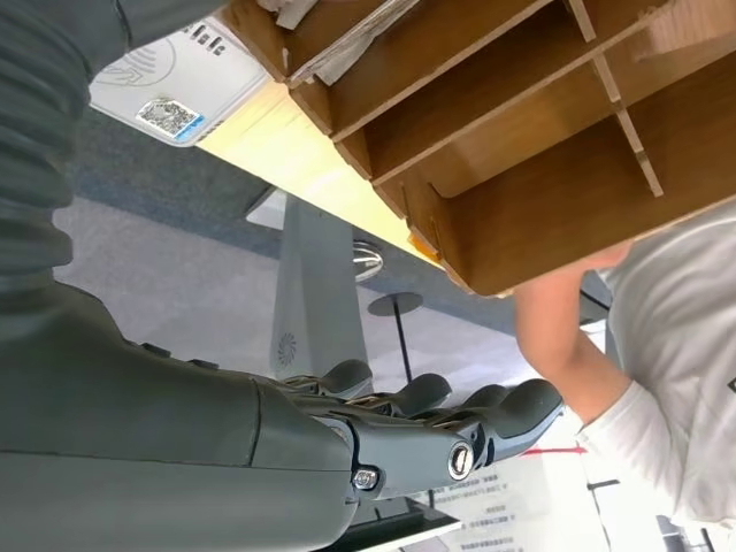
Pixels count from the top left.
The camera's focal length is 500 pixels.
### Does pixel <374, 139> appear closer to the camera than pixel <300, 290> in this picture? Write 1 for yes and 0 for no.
1

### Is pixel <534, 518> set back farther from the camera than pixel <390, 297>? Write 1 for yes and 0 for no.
1

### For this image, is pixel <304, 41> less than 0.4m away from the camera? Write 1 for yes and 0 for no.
1

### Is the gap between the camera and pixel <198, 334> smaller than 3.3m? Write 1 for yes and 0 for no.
1

